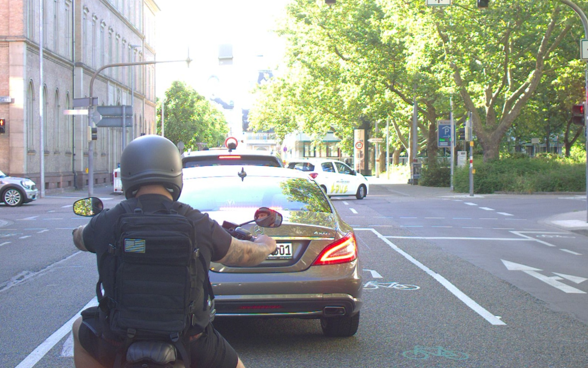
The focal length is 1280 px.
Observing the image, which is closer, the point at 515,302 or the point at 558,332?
the point at 558,332

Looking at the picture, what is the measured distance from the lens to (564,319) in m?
12.3

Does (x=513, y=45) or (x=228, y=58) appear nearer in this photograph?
(x=228, y=58)

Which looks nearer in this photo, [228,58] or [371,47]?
[228,58]

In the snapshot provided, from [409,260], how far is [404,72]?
168 feet

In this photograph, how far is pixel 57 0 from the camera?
176 ft

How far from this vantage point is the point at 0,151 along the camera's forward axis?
48.2m

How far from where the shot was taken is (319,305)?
965 centimetres

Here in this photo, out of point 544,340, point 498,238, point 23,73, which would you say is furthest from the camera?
point 23,73

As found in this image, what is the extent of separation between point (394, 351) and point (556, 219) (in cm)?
2335

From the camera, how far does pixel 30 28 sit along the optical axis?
158ft

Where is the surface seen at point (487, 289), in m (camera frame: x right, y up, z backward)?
(2.26, -1.23, -15.05)

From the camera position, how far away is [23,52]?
48099 mm

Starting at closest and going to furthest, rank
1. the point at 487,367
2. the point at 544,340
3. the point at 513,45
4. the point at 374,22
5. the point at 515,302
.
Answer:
the point at 487,367 → the point at 544,340 → the point at 515,302 → the point at 513,45 → the point at 374,22

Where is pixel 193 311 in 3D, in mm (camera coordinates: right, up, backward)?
(-387, -487, -4919)

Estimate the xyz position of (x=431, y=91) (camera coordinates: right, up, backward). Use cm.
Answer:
(740, 496, -6912)

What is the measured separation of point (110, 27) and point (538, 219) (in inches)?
1538

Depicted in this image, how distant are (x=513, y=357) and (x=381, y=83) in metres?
62.8

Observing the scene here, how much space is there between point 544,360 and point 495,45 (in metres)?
45.2

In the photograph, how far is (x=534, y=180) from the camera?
5380 centimetres

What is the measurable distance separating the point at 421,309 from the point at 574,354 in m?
2.95

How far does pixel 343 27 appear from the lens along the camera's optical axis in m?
74.3

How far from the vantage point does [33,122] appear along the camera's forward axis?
158 ft
